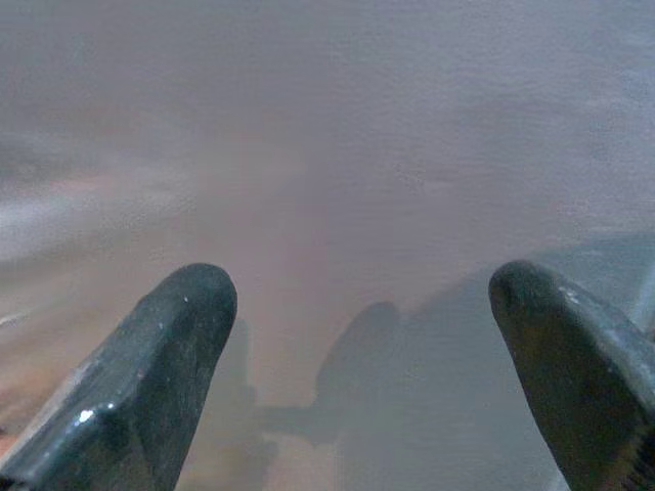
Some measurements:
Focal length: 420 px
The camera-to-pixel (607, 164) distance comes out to 5.4 in.
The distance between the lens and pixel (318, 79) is 6.3 in.
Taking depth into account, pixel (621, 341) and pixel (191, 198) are 7.1 in apart.
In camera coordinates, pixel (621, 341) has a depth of 2.5 in.
